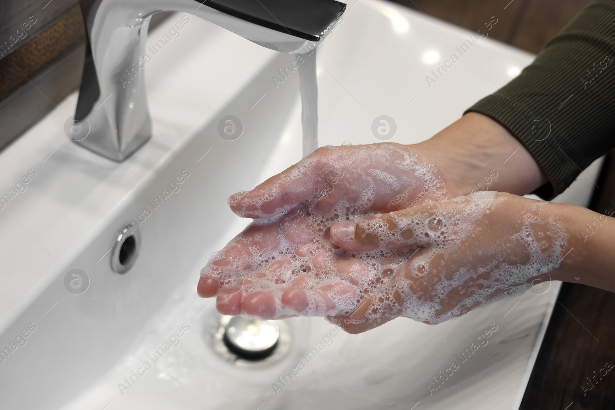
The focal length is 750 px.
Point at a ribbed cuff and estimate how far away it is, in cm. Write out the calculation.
Location: (531, 141)
Endpoints: (491, 96), (569, 184)
Apparent size = √((569 − 491)² + (184 − 96)²) = 118 px
Actual size ≈ 8.8 cm
Depth = focal length × actual size ÷ apparent size = 750 × 8.8 ÷ 118 = 55.9 cm
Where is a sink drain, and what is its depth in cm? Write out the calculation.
Location: (251, 341)
Endpoints: (213, 339), (291, 342)
Apparent size = √((291 − 213)² + (342 − 339)²) = 78 px
Actual size ≈ 5.8 cm
Depth = focal length × actual size ÷ apparent size = 750 × 5.8 ÷ 78 = 55.8 cm
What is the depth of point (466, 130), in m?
0.567
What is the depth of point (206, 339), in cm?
55.5
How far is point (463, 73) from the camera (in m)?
0.655
